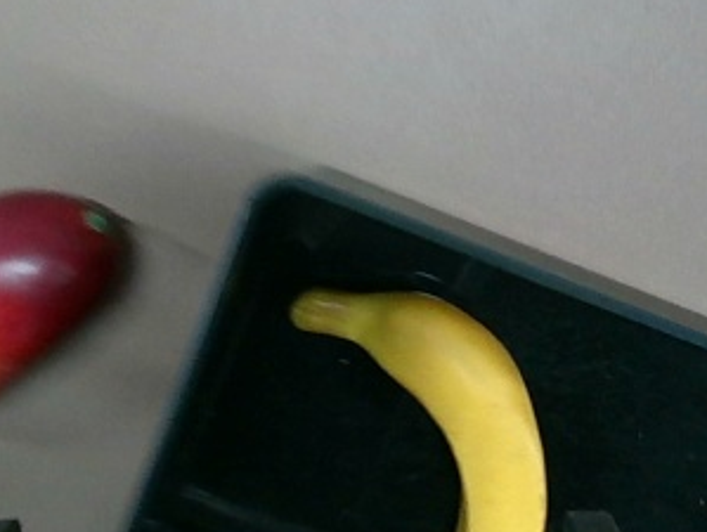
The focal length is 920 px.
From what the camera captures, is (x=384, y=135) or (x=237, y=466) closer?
(x=384, y=135)

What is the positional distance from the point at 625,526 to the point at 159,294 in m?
0.220

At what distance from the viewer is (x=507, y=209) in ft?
1.211

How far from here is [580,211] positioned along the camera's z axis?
0.369m

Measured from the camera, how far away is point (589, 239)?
372 millimetres

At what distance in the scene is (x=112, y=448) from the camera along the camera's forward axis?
394 millimetres

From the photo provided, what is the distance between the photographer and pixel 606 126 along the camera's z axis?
360mm

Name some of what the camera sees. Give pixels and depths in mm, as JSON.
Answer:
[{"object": "banana", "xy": [485, 495], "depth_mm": 355}]

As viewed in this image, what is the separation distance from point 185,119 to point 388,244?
0.095 meters

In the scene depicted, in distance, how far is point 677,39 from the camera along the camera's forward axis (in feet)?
1.155

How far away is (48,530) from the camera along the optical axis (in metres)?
0.403

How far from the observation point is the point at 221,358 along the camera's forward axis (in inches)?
14.99

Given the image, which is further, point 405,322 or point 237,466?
point 237,466

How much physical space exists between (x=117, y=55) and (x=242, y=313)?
114mm

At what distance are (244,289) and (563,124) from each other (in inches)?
5.66

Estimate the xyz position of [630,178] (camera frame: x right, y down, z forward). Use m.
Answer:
(0.111, -0.035, 0.365)

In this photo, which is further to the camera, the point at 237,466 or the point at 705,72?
the point at 237,466

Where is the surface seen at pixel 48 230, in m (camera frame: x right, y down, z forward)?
(-0.109, -0.013, 0.327)
